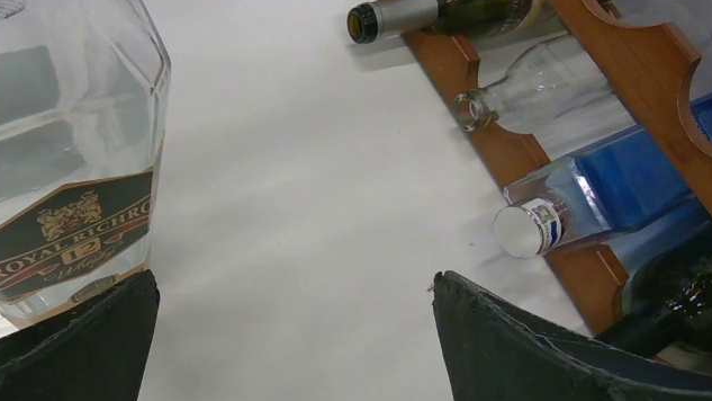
To make the centring error on the reddish-brown rack at x=647, y=58 worse, should the camera be rotated right or left?
left

With the camera's leftward direction counted as positive, is the sideways correction the gripper needs to line up with the labelled bottle at x=607, y=187 negative or positive?
negative

